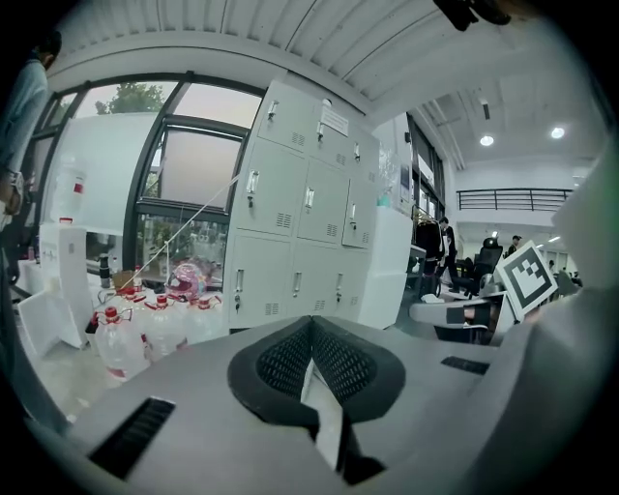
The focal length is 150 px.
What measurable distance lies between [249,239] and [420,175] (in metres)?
3.793

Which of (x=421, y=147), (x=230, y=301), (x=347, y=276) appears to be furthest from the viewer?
(x=421, y=147)

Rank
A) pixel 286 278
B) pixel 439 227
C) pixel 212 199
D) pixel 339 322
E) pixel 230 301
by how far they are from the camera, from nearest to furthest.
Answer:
1. pixel 339 322
2. pixel 230 301
3. pixel 286 278
4. pixel 212 199
5. pixel 439 227

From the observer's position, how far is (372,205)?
1.031 metres

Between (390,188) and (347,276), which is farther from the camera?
(390,188)

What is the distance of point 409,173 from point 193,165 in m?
3.126

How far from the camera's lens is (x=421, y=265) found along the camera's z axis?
69.49 inches

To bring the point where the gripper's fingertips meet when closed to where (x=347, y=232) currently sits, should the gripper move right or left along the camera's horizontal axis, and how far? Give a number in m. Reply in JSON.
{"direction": "right", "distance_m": 0.240}

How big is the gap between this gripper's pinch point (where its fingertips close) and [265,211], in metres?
0.655

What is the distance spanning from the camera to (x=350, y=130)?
0.877 meters

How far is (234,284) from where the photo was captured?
64.3 cm

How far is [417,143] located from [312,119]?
3768 millimetres

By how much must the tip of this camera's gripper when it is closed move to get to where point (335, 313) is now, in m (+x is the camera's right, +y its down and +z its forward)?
(0.169, 0.420, 0.850)

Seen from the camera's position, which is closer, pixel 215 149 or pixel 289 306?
pixel 289 306

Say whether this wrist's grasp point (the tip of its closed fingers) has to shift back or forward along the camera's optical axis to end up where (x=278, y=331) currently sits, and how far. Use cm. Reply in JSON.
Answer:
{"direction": "back", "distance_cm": 2.9}

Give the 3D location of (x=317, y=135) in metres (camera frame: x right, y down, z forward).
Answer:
(0.048, -0.679, 0.765)

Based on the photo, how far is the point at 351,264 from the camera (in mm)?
980

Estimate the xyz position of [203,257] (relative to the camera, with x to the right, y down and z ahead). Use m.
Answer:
(-0.987, 0.105, 1.175)

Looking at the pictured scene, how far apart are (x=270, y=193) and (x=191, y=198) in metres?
1.004

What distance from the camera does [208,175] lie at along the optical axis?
1.141 m

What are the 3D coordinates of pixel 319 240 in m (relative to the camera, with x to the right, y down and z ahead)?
(0.057, -0.036, 0.840)

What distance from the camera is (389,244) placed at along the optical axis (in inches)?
42.83

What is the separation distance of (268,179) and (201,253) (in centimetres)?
102.0

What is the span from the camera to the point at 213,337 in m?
0.725

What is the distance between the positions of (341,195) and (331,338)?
2.987ft

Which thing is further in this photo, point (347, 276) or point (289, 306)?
point (347, 276)

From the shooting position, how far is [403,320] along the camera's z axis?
4.358ft
